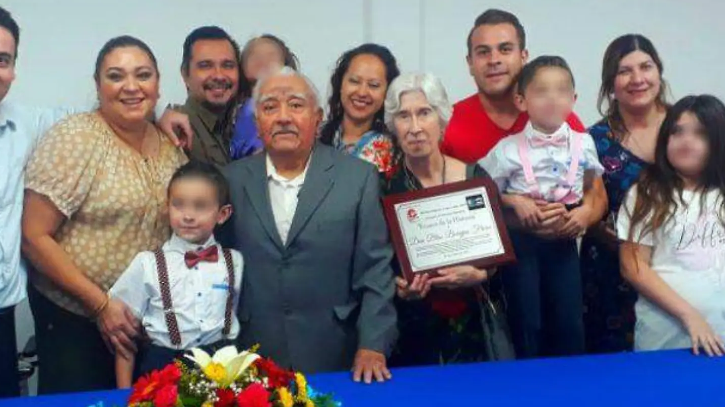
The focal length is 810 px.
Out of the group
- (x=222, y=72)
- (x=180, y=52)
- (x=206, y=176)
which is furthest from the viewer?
(x=180, y=52)

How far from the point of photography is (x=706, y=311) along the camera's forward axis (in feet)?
9.42

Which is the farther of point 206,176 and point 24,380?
point 24,380

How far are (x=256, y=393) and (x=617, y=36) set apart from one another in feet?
10.7

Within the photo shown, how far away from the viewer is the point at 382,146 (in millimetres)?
2941

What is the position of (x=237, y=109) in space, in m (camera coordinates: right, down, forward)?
(-0.50, -0.38, 3.24)

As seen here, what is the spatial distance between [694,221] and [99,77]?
2.11 m

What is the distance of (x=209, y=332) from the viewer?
2.53 metres

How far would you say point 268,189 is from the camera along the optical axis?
262cm

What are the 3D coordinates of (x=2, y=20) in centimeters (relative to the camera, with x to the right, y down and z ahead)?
(-116, -59, 255)

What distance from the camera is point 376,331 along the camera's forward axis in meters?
2.54

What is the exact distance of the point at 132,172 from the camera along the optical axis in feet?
8.75

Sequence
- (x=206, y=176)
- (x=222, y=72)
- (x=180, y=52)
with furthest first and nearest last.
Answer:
(x=180, y=52), (x=222, y=72), (x=206, y=176)

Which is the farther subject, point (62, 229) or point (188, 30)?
point (188, 30)

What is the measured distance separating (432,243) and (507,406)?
703 mm

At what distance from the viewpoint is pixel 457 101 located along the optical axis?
4060mm

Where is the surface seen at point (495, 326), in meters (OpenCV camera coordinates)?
(0.46, 0.43, 2.86)

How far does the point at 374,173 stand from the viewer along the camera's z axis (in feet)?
8.82

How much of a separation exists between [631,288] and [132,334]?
195 centimetres

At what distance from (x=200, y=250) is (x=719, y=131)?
6.04ft

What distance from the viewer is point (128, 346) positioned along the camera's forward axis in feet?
8.54

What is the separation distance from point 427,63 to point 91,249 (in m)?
2.12

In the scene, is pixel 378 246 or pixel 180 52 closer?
pixel 378 246
